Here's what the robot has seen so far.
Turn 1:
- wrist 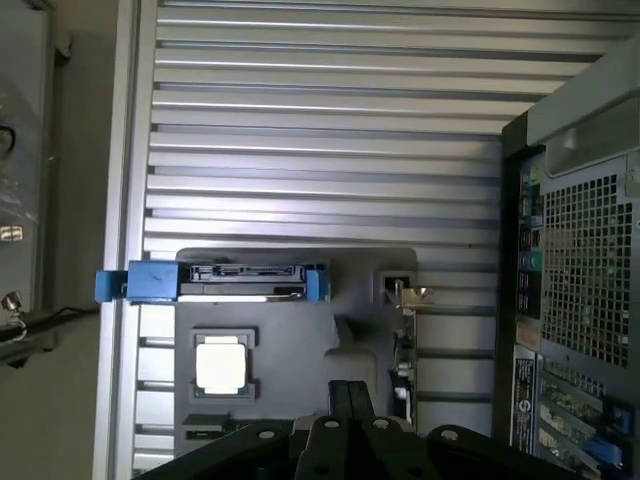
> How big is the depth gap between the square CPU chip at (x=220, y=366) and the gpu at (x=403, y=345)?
0.043 meters
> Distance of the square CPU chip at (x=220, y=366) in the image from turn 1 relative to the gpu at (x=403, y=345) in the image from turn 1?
0.154 meters
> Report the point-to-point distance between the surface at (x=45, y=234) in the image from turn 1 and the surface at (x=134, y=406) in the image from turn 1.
1.012 meters
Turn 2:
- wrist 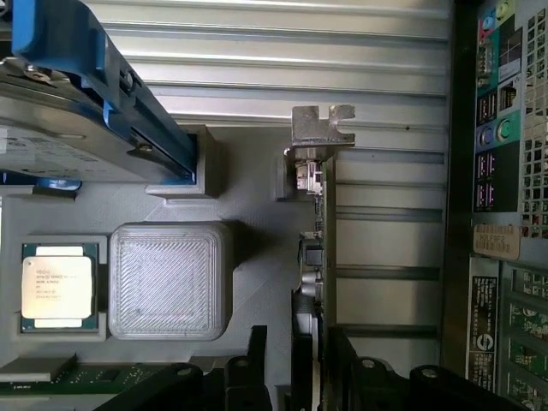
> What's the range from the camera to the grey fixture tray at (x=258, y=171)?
0.219 meters
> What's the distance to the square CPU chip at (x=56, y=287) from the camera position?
0.198 meters
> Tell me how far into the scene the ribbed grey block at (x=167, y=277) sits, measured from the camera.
0.078 meters
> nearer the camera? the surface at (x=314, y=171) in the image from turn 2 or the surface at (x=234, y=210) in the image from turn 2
the surface at (x=314, y=171) in the image from turn 2
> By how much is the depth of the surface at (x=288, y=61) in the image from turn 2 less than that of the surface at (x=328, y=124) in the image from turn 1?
0.135 meters
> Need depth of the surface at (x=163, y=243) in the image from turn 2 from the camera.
0.078 meters
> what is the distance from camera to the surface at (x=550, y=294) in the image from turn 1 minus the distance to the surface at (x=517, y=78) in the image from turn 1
-0.073 meters
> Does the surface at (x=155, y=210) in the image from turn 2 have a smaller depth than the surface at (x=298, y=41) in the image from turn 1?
yes
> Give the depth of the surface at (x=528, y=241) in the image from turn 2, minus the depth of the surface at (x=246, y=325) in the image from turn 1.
-0.186 meters
